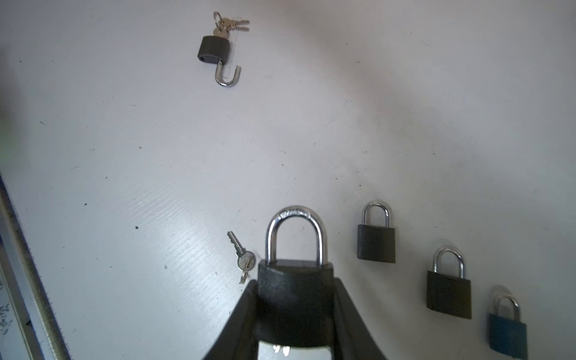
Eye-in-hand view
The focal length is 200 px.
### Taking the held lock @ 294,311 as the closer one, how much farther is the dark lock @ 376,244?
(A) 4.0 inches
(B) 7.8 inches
A

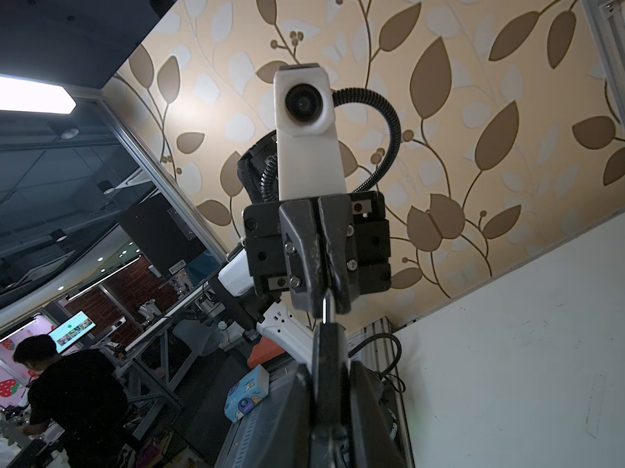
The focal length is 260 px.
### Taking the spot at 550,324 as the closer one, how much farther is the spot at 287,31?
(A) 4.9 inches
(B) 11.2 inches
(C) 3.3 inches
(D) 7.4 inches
A

